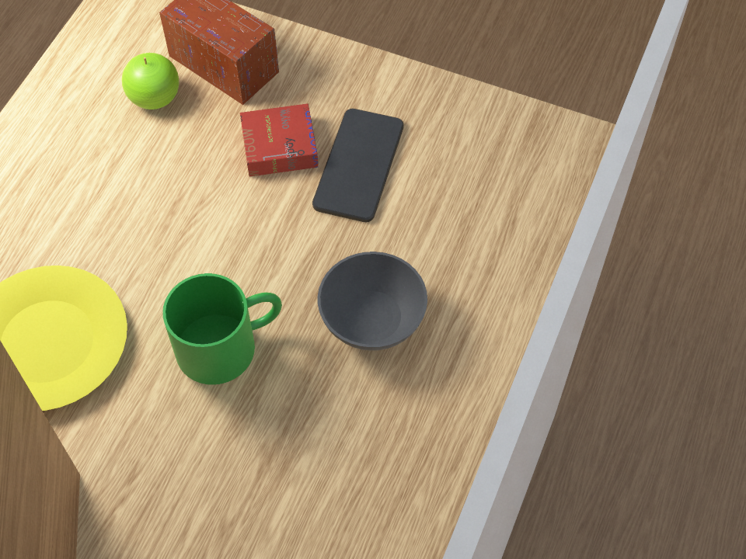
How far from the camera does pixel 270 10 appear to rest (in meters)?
2.636

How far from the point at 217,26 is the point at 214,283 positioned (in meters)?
0.348

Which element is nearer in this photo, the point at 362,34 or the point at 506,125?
the point at 506,125

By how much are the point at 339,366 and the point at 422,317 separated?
0.104 m

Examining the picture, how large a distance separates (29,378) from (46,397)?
0.036 m

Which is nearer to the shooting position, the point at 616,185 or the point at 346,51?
the point at 616,185

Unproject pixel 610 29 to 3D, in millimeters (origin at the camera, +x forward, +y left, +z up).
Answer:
(2605, -528, 556)

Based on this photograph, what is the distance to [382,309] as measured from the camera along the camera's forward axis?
1271mm

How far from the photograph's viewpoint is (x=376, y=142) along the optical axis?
138.1 cm

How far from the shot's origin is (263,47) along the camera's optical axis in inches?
54.47

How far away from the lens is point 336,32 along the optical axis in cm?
260.3

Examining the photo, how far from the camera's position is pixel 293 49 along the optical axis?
1.466 meters

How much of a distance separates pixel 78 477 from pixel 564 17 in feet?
5.913

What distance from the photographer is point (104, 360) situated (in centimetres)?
123.0

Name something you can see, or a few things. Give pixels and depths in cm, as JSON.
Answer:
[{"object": "phone", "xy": [358, 165], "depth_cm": 136.4}, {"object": "plate", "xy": [61, 331], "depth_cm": 125.8}]

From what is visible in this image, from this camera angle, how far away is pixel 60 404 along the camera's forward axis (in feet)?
3.943

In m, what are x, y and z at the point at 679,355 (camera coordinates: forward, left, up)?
(2.192, -0.574, -0.142)
